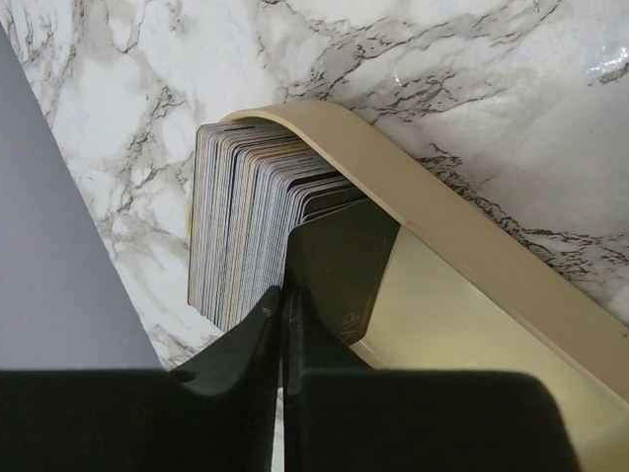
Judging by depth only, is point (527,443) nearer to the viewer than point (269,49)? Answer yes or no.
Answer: Yes
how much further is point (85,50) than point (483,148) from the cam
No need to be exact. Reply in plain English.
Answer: The front-to-back separation from point (483,148) back to point (85,50) is 12 cm.
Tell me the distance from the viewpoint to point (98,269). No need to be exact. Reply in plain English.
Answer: Point (98,269) sits 38 cm from the camera.
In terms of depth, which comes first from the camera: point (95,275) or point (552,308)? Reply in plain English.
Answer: Of point (95,275) and point (552,308), the camera is closer to point (552,308).
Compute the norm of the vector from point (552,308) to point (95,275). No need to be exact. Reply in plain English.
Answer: The real-world distance between point (552,308) and point (95,275) is approximately 37 cm.
